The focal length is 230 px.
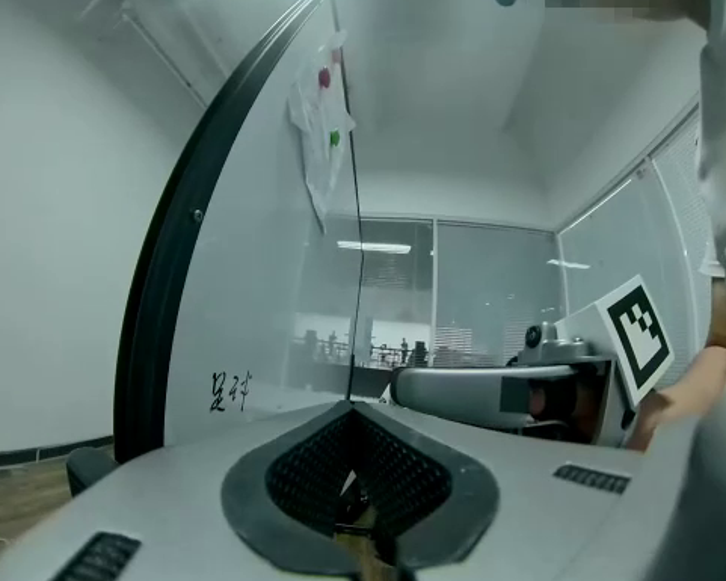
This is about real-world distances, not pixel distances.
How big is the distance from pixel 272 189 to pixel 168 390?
0.512 feet

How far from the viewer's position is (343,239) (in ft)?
1.79

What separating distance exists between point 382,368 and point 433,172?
197.7cm

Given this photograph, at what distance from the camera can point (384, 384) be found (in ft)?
5.99

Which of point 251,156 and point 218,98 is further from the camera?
point 251,156

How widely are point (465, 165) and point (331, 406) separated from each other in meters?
2.70

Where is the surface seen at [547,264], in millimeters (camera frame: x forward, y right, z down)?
(1870, 1765, -243)

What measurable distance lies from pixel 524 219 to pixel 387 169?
4.849 ft

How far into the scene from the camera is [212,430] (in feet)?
0.36

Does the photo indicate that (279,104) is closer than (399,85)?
Yes

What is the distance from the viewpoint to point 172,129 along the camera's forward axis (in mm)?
1442

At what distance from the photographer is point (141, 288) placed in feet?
0.22

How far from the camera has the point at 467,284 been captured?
1916 millimetres

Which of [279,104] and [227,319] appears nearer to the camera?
[227,319]

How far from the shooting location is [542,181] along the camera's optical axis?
2022 millimetres

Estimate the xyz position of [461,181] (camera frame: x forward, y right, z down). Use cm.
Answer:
(210.7, 100.5, -109.9)

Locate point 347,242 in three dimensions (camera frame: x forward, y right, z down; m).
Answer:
(0.632, -0.042, -0.137)

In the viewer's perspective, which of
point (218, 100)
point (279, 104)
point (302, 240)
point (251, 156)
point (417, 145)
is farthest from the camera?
point (417, 145)

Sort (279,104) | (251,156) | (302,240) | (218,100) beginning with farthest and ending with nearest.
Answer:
(302,240)
(279,104)
(251,156)
(218,100)

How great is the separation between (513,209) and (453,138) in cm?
104.4

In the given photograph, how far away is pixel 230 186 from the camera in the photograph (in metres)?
0.11

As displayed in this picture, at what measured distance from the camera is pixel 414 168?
2187 mm

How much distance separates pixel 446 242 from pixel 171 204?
7.037 feet
